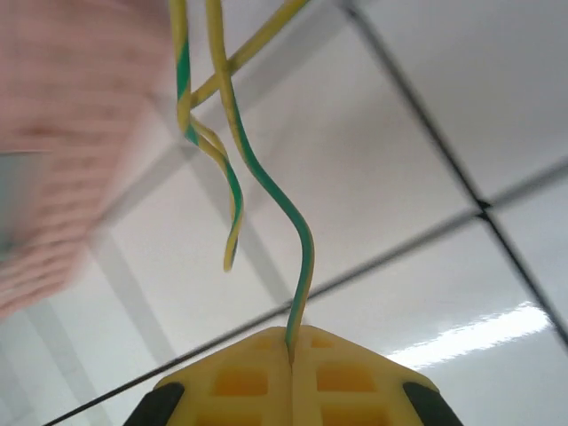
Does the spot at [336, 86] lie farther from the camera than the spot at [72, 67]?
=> Yep.
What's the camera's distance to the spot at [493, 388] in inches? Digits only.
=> 5.8
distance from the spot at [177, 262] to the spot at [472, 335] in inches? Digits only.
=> 6.2
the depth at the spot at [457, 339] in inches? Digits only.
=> 5.9
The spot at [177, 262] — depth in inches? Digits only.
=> 8.2
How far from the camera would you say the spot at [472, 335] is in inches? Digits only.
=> 5.8
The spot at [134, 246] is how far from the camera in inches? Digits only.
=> 8.7
